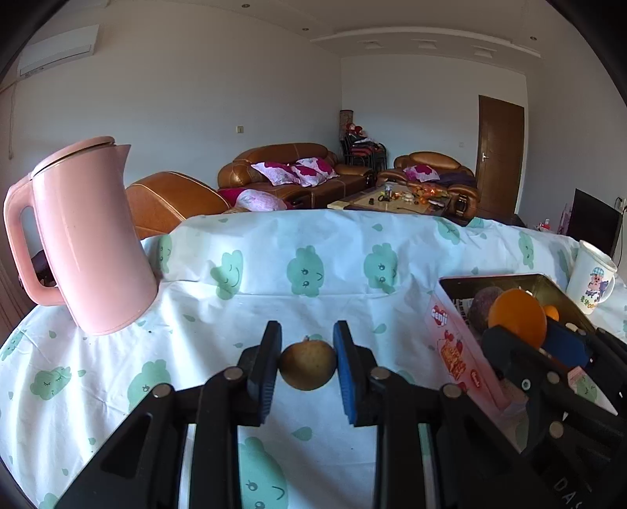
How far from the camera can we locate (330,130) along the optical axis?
3.828m

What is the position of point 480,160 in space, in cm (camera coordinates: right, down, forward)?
(302.5, -187.5, 303.6)

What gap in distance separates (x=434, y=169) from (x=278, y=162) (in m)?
2.435

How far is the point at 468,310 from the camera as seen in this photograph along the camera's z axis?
212 mm

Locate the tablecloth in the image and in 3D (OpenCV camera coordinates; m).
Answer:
(274,305), at (-0.034, 0.041, 0.257)

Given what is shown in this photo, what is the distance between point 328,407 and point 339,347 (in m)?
0.083

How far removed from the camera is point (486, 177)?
3106mm

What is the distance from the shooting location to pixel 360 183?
3.104m

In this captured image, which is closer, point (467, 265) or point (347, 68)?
point (467, 265)

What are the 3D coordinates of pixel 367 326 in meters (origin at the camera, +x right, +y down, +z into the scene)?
(0.059, 0.057, 0.225)

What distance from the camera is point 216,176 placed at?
2.393 metres

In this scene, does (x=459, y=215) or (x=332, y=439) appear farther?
(x=459, y=215)

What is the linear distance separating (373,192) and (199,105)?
1.996 metres

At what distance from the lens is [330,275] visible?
11.35 inches

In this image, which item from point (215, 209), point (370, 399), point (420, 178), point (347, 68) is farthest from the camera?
point (347, 68)

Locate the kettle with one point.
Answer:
(90, 239)

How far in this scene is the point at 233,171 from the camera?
2.291m

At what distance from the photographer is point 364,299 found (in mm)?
261

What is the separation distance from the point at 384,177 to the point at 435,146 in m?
1.350
